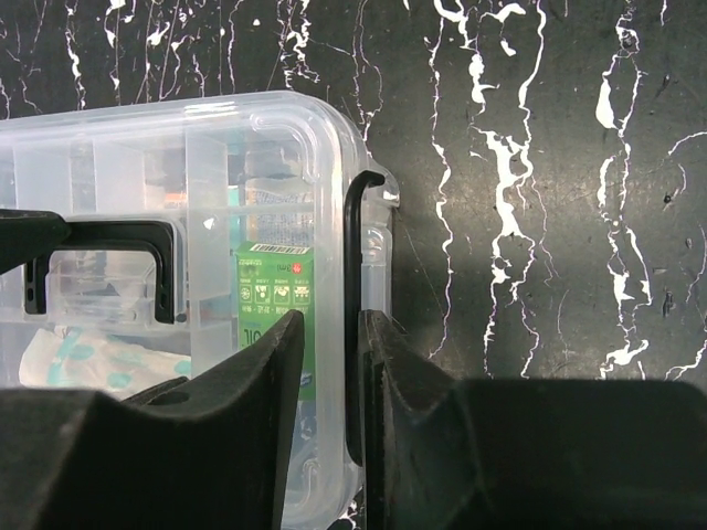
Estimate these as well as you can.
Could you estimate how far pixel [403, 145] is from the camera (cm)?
roughly 27.0cm
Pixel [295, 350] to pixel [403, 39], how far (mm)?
roughly 221mm
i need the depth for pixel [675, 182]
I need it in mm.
roughly 231mm
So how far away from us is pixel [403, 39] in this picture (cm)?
roughly 26.6cm
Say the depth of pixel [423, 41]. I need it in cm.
roughly 26.3cm
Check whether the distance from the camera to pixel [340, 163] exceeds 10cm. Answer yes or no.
yes
